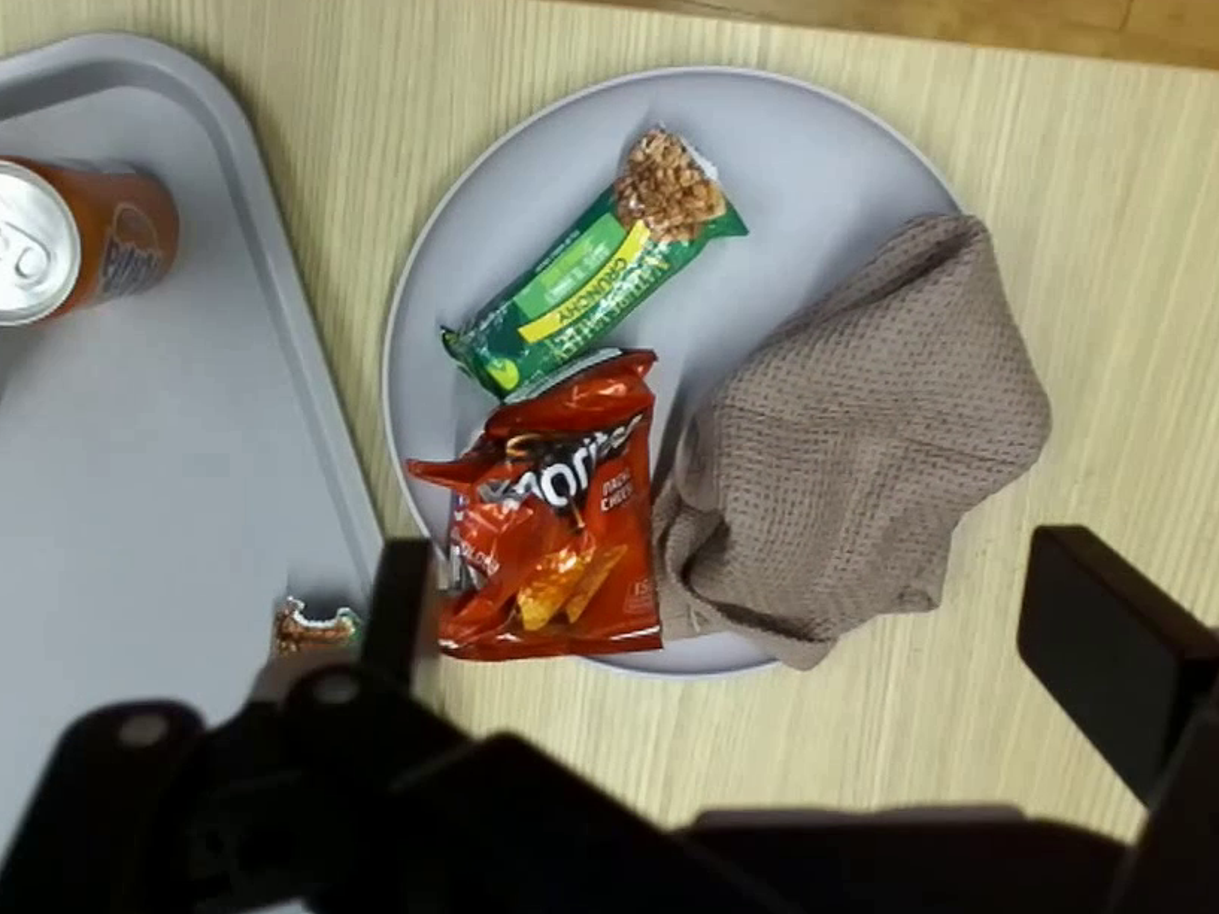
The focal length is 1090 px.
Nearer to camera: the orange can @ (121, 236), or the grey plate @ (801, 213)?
The orange can is closer to the camera.
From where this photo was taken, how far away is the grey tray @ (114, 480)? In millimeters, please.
I'd say 486 millimeters.
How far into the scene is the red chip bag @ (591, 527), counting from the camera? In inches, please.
About 17.1 inches from the camera.
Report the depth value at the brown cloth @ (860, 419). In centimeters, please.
The depth is 42.6 centimeters.
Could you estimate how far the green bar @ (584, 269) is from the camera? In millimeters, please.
Roughly 439 millimeters.
